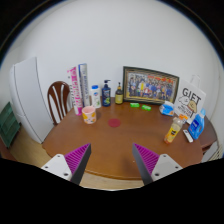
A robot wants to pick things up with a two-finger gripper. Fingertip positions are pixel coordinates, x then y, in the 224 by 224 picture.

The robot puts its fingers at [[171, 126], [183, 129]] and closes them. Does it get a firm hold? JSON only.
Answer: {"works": false, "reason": "slips"}

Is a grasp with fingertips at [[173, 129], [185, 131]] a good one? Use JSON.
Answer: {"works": false, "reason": "misses"}

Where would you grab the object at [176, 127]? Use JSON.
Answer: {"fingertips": [[171, 122], [183, 124]]}

